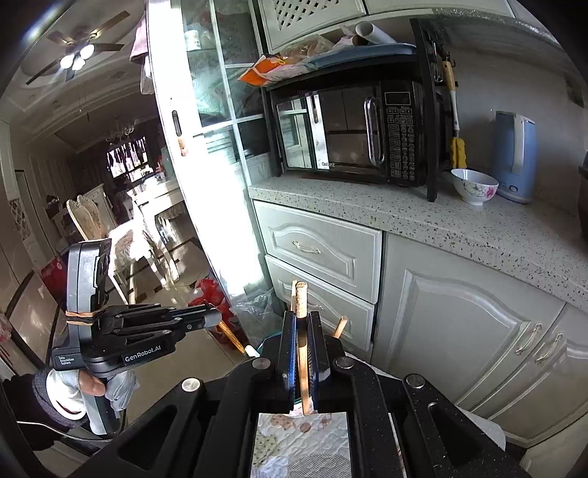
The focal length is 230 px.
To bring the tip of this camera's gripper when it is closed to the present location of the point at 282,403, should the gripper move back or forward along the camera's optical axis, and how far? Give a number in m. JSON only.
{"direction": "back", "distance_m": 0.063}

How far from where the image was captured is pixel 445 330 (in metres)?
0.446

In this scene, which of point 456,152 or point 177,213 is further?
point 177,213

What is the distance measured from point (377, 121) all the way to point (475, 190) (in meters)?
0.258

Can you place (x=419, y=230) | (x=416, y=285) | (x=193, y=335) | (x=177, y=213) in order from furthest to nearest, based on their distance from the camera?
(x=177, y=213)
(x=193, y=335)
(x=416, y=285)
(x=419, y=230)

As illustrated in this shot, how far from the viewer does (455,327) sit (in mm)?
416

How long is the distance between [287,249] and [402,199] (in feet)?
1.337

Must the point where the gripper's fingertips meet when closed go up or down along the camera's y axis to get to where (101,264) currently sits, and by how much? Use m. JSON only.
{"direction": "up", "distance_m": 0.034}

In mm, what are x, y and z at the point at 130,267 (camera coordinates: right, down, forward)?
(-1901, 77, 2093)

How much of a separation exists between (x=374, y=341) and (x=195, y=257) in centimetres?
183.1

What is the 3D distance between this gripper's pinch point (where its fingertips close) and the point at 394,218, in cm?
34.9

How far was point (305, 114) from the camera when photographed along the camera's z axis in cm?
53.5

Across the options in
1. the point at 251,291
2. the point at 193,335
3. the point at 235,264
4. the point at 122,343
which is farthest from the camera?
the point at 193,335

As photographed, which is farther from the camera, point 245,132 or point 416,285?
point 245,132

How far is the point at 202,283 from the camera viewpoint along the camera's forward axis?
1.126m

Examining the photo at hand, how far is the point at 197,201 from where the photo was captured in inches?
25.33

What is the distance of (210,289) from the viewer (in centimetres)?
112.8

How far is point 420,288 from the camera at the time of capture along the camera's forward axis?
1.492ft

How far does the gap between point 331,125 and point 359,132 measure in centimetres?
8.4

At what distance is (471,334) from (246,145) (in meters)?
0.881

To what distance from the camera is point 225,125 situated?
2.005ft

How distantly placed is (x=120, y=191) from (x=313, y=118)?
427.4 cm

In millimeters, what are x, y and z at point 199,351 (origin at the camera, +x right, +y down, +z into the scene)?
(-565, 523, 1155)

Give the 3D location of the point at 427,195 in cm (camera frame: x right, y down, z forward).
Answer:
(28.6, -14.3, 42.2)

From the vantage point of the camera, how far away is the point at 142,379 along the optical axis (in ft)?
3.236

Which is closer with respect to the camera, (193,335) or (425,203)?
(425,203)

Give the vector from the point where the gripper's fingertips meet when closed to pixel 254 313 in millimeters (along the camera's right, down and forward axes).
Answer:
(-134, 127, 559)
